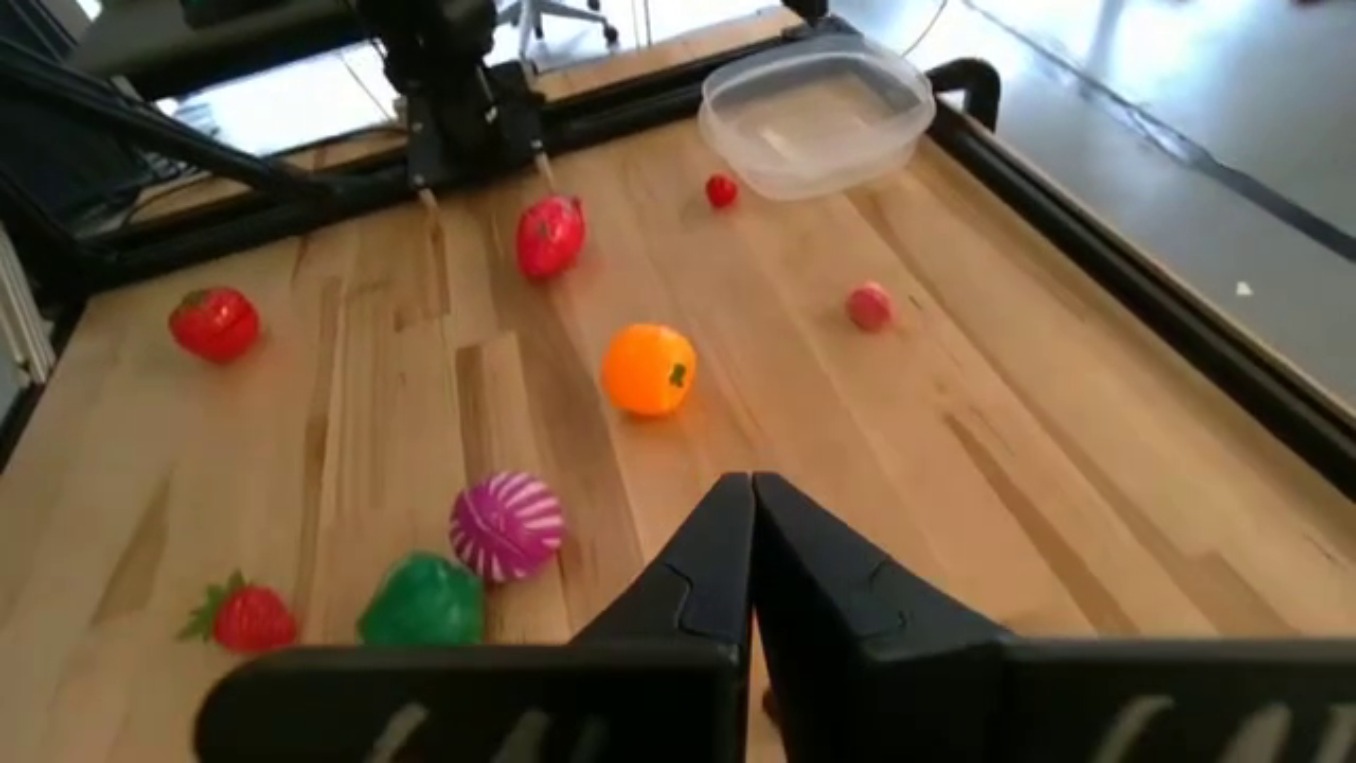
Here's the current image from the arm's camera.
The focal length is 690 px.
Which is it in the photo: is the strawberry located at 242,617 to the left or to the right of the orange located at 651,357?

left

To get to the red tomato located at 215,318 in this view, which way must the orange located at 651,357 slide, left or right?

left

With fingers that open to 10 centimeters, is the orange located at 651,357 narrow enough for the gripper to close around it? True or false?

true

Judging by the image, which way, down or up, should the orange located at 651,357 go to reach the strawberry located at 242,617?

down

The red tomato located at 215,318 won't move. To reach it, does the strawberry located at 242,617 go up or down in the image?

up

